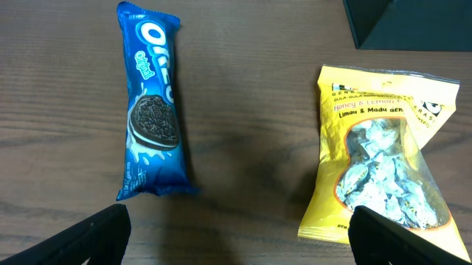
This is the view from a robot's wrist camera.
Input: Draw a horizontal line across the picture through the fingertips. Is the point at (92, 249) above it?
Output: No.
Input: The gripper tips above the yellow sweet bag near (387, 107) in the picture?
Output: No.
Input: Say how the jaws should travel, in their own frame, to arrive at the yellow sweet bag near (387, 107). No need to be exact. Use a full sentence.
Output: To bring the fingertips to the yellow sweet bag, the gripper must move 114 mm to the right, 10 mm up and 99 mm forward.
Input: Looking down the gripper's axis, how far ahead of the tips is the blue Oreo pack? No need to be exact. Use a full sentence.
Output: Only counting the approach direction, the blue Oreo pack is forward of the fingertip plane by 66 mm.
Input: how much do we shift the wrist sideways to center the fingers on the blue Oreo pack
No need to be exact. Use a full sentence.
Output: The left/right displacement of the blue Oreo pack relative to the tool tip is 55 mm to the left.
